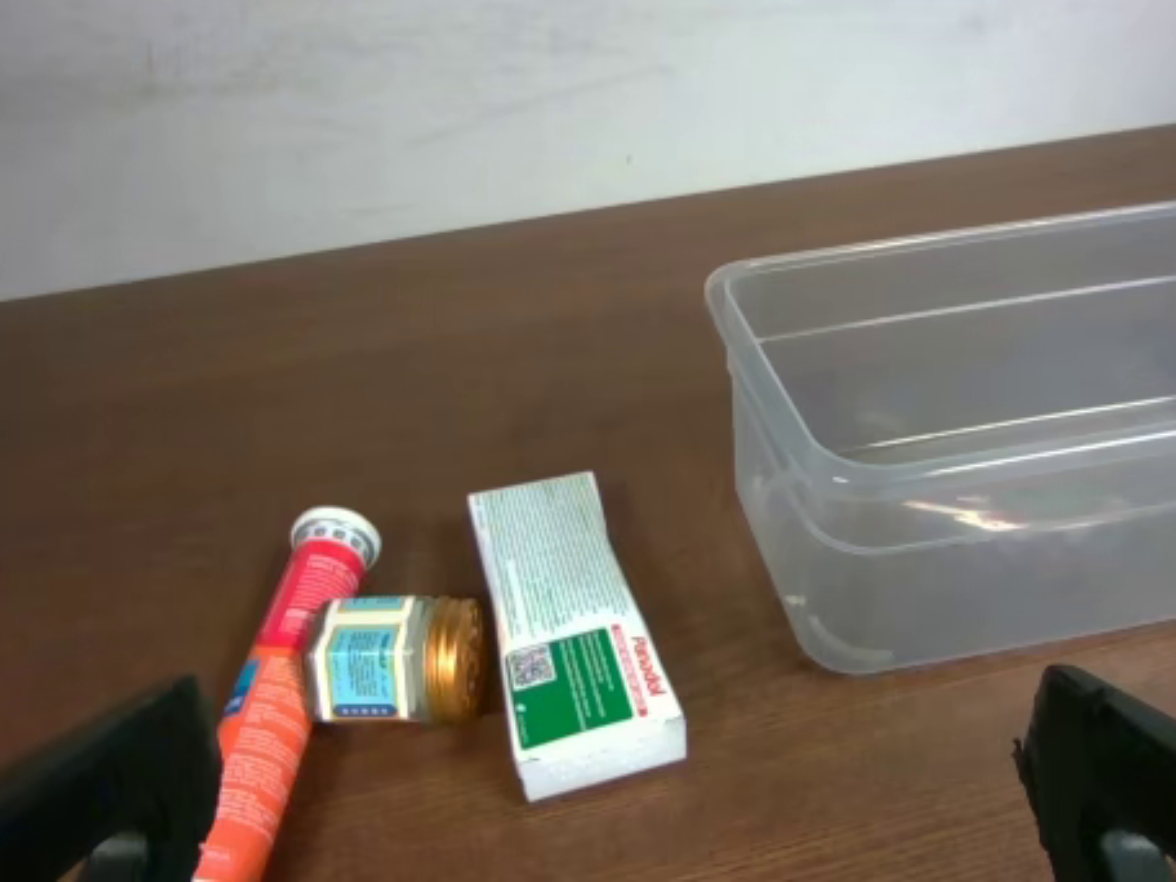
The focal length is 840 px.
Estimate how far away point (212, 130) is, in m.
0.53
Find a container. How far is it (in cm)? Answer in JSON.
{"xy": [1030, 491], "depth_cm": 23.3}
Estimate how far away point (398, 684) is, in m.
0.26
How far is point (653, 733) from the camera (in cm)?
24.7
